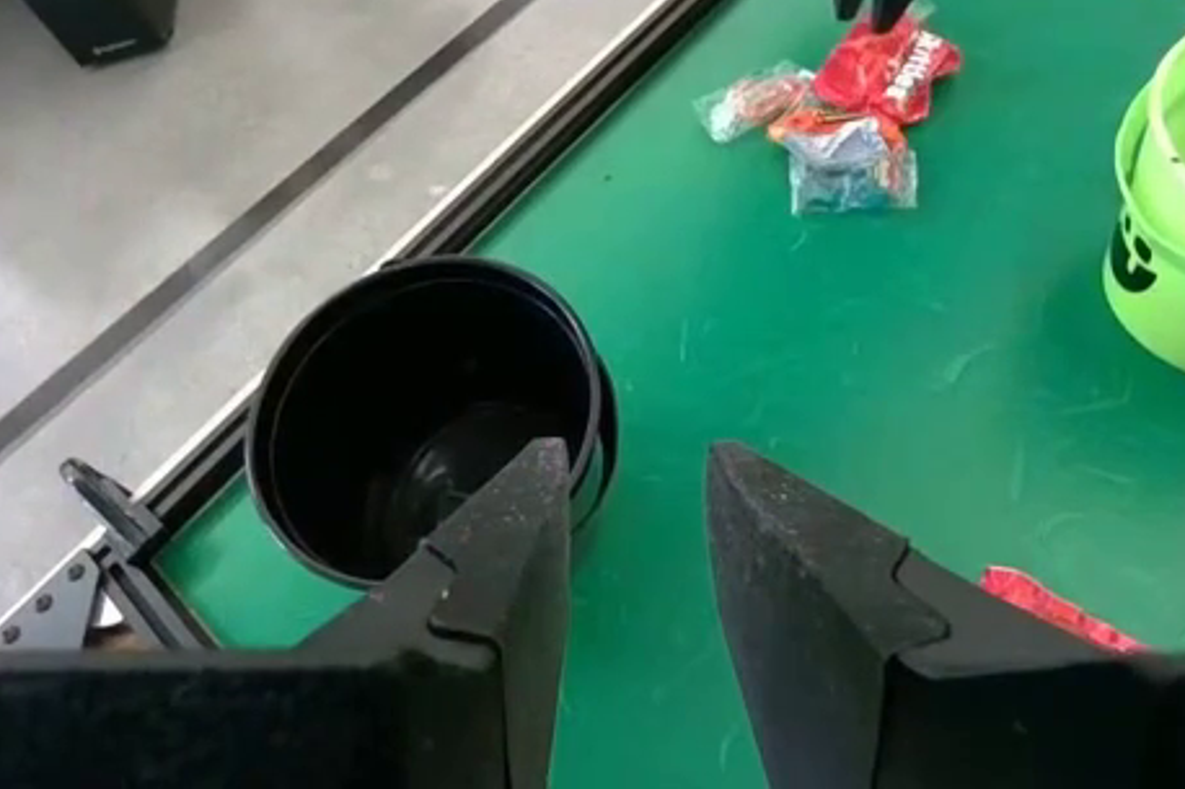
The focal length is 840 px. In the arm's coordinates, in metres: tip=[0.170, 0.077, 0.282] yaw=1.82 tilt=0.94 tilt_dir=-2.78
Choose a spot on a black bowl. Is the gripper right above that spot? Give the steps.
Black bowl: at (430, 412)
Spot straight below the gripper: (699, 754)
Error right in the picture: about -0.125 m
Error up in the picture: about 0.162 m
Picture right, in the arm's axes = (cos(yaw), sin(yaw)) = (cos(1.82), sin(1.82)) = (-0.247, 0.969)
Picture up, in the arm's axes = (-sin(yaw), cos(yaw)) = (-0.969, -0.247)
Move = error right * picture right + error up * picture up = -0.125 * (-0.247, 0.969) + 0.162 * (-0.969, -0.247) = (-0.126, -0.161) m
Target = tip + move = (0.170, 0.077) + (-0.126, -0.161) = (0.044, -0.084) m
Distance to move = sqrt((-0.126)^2 + (-0.161)^2) = 0.204 m
Lined up (within 0.02 m)? 0.204 >= 0.02, so no
